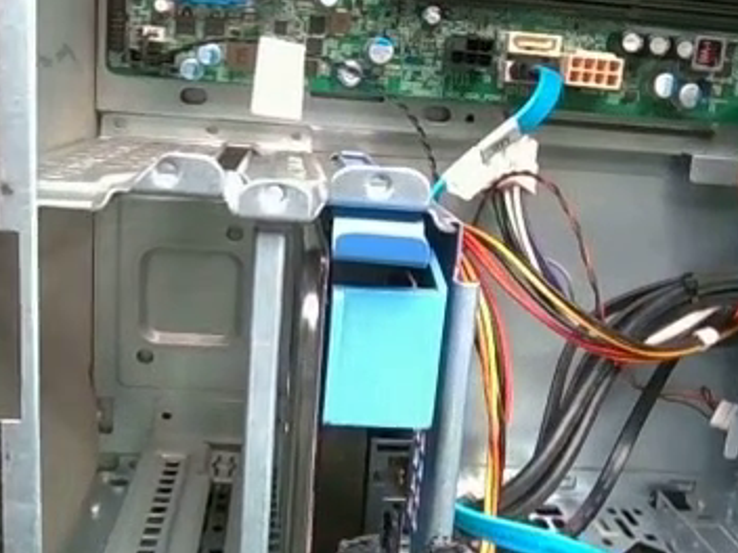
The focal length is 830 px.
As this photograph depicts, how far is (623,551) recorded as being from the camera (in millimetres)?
304

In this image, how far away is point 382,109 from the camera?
11.49 inches

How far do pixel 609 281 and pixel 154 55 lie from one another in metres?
0.186

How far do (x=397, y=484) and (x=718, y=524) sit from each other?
8.53 inches

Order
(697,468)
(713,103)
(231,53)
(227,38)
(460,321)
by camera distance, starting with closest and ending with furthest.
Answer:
(460,321)
(227,38)
(231,53)
(713,103)
(697,468)

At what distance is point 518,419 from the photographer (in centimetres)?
32.5

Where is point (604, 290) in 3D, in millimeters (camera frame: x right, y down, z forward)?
(91, 5, 322)

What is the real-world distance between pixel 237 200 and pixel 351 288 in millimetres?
26

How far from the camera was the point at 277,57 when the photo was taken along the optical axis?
0.750 feet

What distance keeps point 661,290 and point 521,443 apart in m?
0.092

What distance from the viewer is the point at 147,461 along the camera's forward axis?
29.9 cm

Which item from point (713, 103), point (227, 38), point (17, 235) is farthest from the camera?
point (713, 103)

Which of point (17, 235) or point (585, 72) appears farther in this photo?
point (585, 72)

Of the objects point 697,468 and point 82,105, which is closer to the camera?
point 82,105

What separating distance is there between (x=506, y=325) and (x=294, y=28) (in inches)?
5.28

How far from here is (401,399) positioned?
15.6 centimetres

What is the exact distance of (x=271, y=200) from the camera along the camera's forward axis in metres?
0.145

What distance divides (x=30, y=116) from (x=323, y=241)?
2.11 inches

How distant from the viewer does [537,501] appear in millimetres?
261

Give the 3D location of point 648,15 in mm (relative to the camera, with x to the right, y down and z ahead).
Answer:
(94, -87, 280)

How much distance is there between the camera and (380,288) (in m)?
0.151

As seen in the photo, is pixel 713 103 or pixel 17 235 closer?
pixel 17 235

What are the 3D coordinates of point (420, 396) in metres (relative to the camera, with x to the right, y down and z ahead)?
(0.010, 0.023, 0.157)
